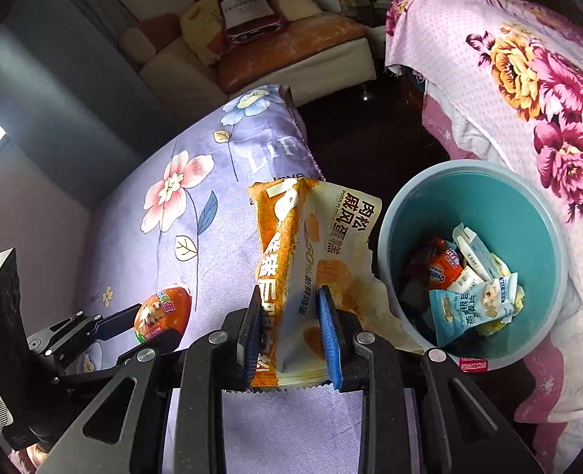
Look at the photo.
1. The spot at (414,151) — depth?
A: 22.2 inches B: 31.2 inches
B: 31.2 inches
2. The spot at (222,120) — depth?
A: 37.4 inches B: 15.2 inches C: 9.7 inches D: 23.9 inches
B: 15.2 inches
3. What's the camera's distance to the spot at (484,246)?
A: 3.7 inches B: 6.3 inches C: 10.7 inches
C: 10.7 inches
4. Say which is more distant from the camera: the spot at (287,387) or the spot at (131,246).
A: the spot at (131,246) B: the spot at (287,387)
A: the spot at (131,246)
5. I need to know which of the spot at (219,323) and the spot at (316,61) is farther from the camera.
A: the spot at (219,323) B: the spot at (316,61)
B: the spot at (316,61)
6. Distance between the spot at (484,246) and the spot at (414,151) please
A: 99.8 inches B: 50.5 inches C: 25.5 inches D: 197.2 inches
C: 25.5 inches
